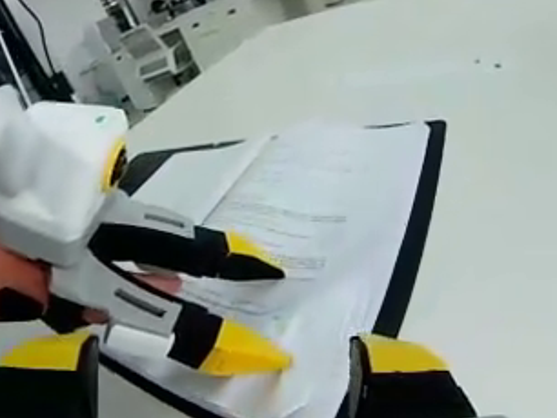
farther item, pixel x=312, y=26 vs pixel x=70, y=119: pixel x=312, y=26
farther item, pixel x=62, y=55 vs pixel x=450, y=39: pixel x=62, y=55
farther item, pixel x=97, y=269 vs pixel x=461, y=235: pixel x=461, y=235
pixel x=290, y=4 distance to camera (mm): 2871
3D dist pixel x=312, y=26 to pixel x=62, y=55 (mm): 3959
